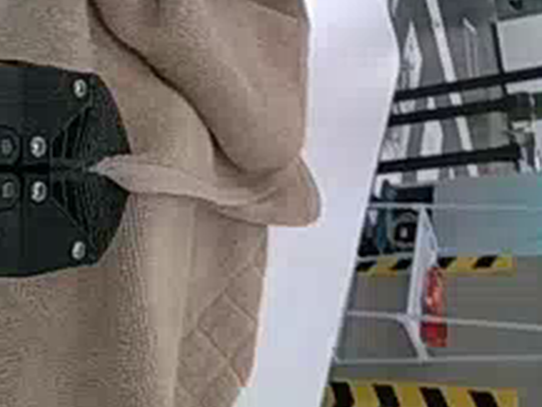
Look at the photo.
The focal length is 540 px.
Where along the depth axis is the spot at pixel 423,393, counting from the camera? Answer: 209.8 centimetres.
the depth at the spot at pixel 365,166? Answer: 63.9 centimetres.
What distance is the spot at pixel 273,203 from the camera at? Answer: 35.4 centimetres.
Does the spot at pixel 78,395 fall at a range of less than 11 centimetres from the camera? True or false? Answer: False.
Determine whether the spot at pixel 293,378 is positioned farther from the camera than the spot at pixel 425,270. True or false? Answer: False.
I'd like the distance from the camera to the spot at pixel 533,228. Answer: 236.0 centimetres.
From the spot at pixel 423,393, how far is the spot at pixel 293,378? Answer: 184.8 centimetres.
